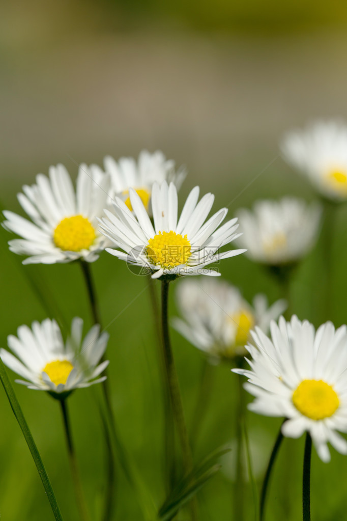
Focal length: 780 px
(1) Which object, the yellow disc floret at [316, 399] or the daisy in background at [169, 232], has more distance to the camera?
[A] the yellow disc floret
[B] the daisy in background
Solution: [B] the daisy in background
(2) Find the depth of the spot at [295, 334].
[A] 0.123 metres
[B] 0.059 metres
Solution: [A] 0.123 metres
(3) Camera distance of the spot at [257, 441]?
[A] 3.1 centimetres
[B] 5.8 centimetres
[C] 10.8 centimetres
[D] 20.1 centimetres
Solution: [D] 20.1 centimetres
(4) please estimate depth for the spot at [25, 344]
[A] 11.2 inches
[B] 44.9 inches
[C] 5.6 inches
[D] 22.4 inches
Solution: [C] 5.6 inches
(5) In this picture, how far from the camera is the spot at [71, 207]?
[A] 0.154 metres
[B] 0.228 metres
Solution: [A] 0.154 metres
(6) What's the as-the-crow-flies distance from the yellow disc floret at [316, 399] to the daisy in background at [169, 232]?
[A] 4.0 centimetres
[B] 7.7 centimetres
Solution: [A] 4.0 centimetres
